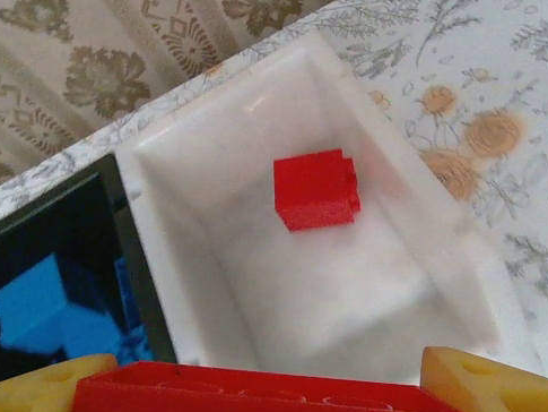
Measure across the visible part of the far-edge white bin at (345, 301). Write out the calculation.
True span ≈ 12.1 cm
Opposite edges: (160, 296), (449, 195)
Apparent span = √((449 - 160)² + (296 - 195)²) = 306 px
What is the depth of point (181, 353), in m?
0.171
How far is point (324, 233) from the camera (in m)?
0.254
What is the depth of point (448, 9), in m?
0.296
